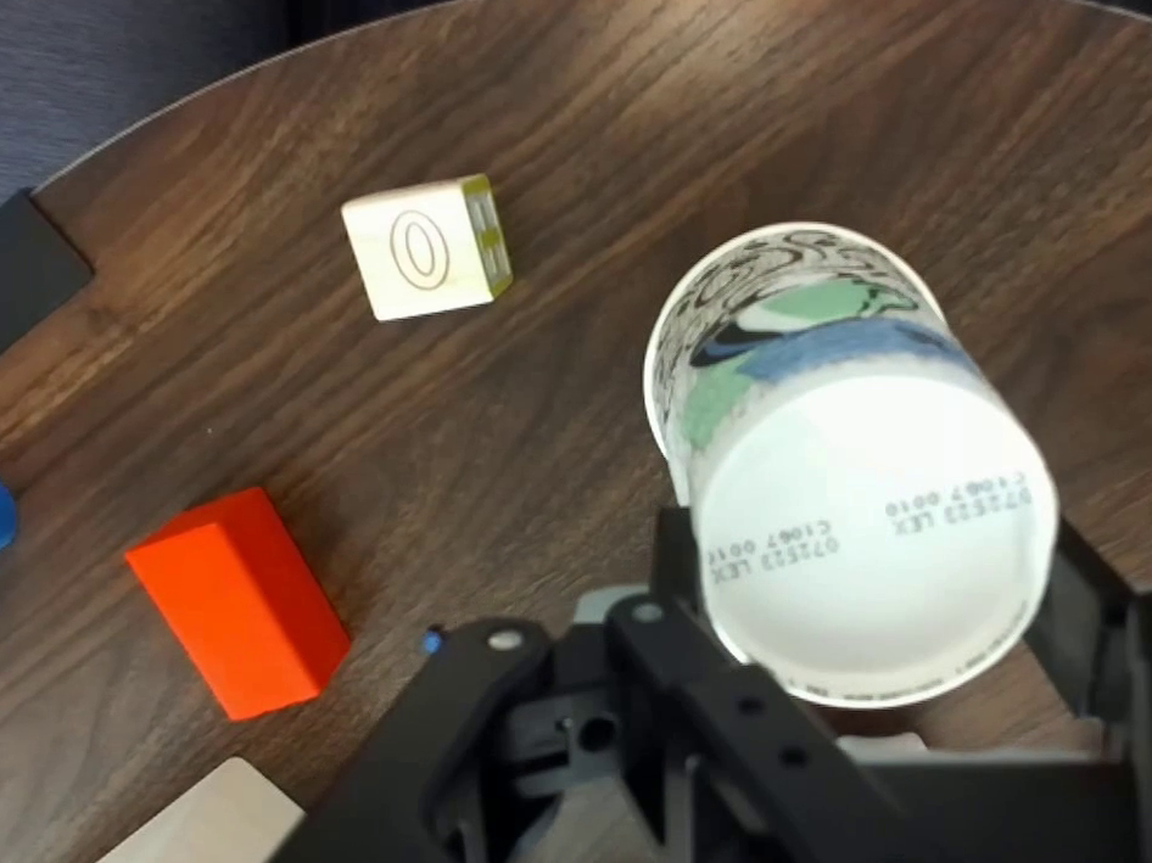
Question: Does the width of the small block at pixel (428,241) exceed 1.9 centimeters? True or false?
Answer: True

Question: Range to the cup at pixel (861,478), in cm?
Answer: About 14.8 centimeters

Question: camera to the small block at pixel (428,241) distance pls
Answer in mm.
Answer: About 219 millimeters

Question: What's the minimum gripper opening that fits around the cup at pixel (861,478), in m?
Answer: About 0.054 meters

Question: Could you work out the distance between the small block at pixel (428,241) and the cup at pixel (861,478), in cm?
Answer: About 12.9 centimeters

